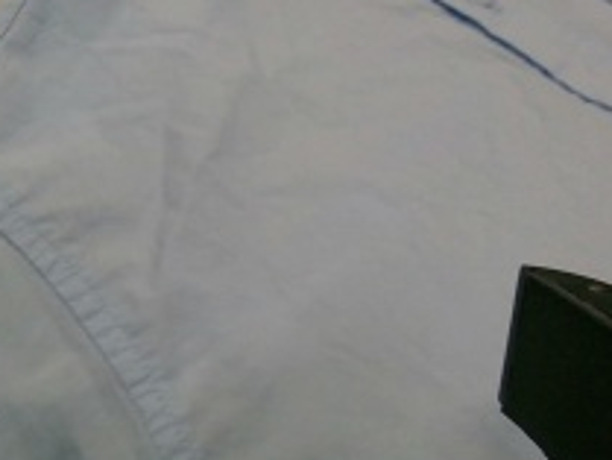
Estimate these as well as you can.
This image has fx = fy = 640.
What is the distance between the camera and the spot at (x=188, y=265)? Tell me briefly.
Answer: The depth is 142 millimeters.
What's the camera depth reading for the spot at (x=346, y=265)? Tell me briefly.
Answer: The depth is 152 millimeters.
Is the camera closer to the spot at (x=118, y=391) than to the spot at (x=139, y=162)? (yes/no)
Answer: yes
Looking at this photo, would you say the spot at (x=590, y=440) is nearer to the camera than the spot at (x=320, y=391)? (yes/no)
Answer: yes
